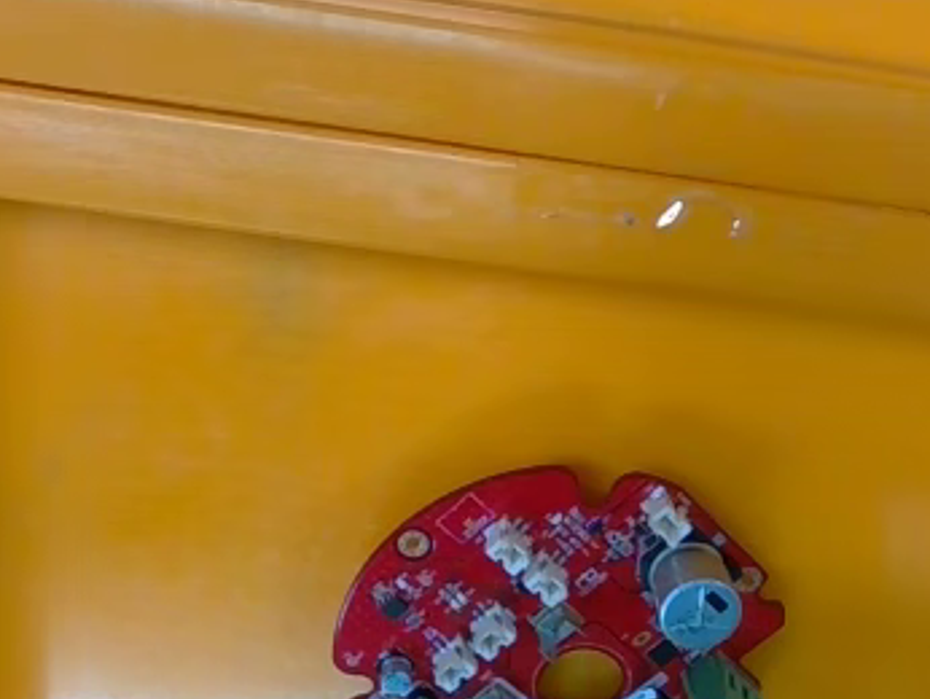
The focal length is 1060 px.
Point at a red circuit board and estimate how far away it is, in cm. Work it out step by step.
Pixel: (434, 579)
Edges: (337, 632), (751, 650)
Size in the image = sqrt((751 - 337)**2 + (650 - 632)**2) = 414 px
Real size ~ 8.9 cm
Depth = focal length * real size / size in the image = 1060 * 8.9 / 414 = 22.8 cm
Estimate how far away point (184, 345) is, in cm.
21.5
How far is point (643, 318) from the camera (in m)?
0.211
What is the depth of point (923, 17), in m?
0.192
